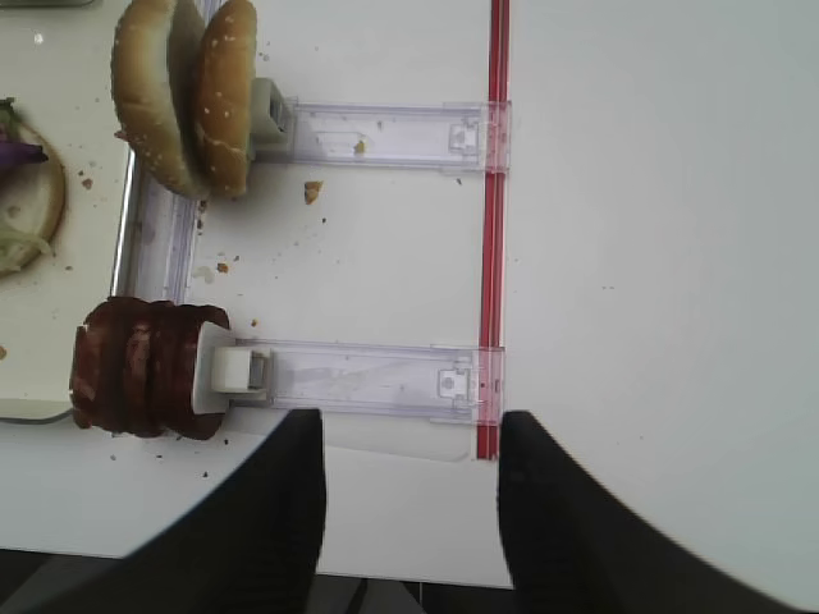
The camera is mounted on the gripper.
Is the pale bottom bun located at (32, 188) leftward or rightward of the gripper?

left

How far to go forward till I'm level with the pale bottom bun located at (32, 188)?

22.0 centimetres

